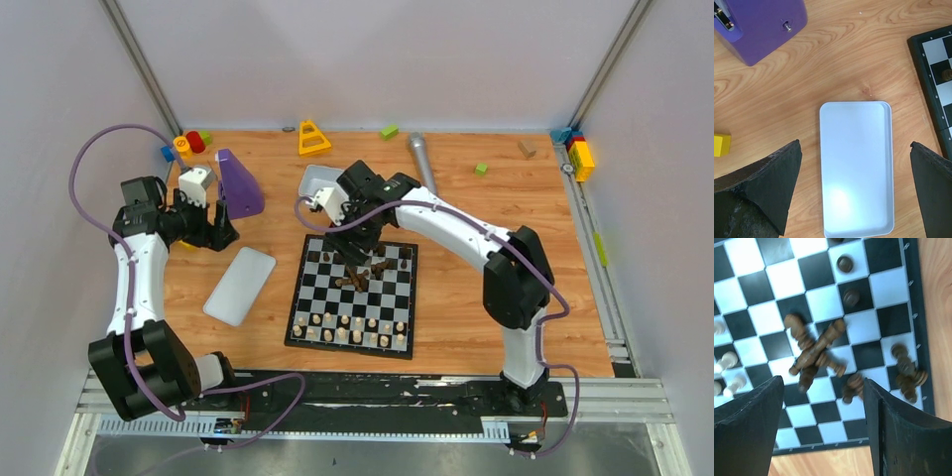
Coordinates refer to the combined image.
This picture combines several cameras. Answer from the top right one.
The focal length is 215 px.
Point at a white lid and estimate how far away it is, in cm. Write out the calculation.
Position in the image: (856, 169)
Endpoints: (821, 170), (892, 168)
Span in the image = sqrt((892 - 821)^2 + (170 - 168)^2) = 71 px
Real span ≈ 10.3 cm
Distance from the camera = focal length * real span / span in the image = 215 * 10.3 / 71 = 31.2 cm
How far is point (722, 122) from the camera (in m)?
0.277
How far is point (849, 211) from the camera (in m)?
0.305
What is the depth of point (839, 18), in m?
0.303
